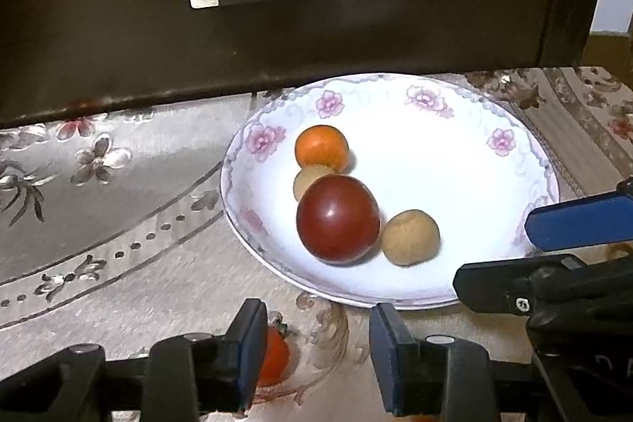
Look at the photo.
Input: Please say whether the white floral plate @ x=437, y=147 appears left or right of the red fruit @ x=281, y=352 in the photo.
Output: right
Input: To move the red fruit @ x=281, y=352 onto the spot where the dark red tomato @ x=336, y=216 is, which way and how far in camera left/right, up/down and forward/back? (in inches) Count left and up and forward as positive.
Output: -0.9, 2.2, 0.9
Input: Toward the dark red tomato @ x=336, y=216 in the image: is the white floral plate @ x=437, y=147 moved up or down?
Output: down
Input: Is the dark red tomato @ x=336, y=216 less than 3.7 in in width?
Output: yes
